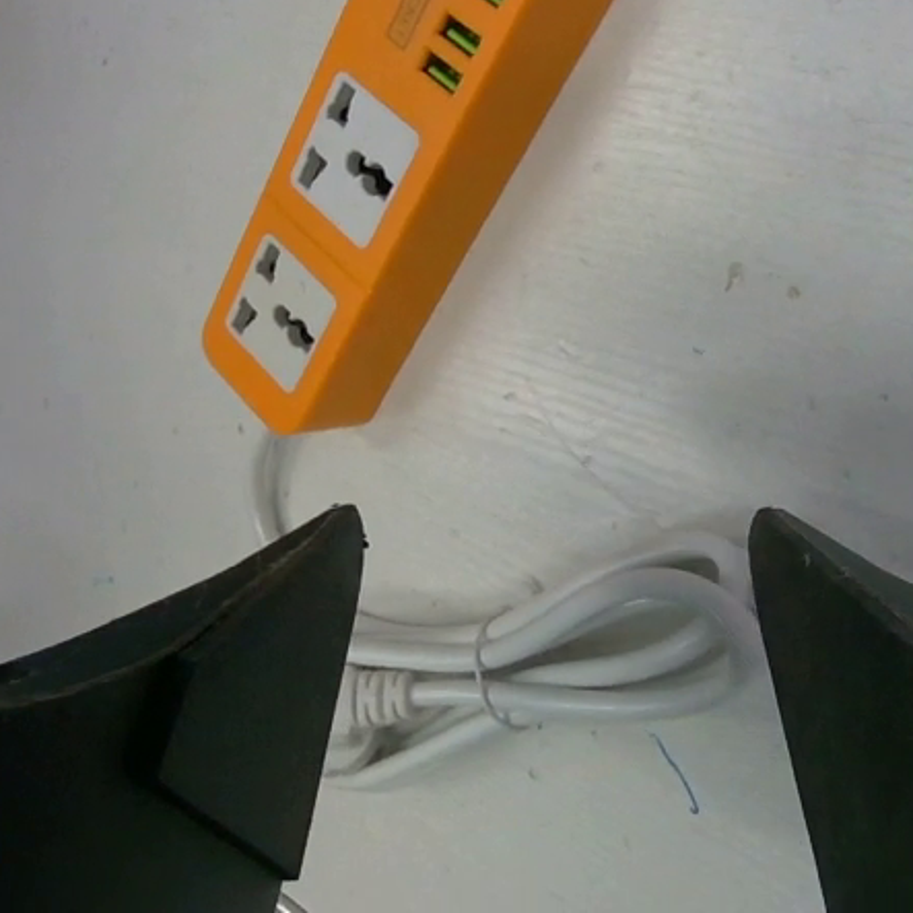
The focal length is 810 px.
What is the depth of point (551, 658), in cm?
22.9
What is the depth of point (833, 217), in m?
0.184
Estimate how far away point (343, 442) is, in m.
0.266
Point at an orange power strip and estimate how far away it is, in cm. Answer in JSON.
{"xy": [466, 25], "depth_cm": 18.8}
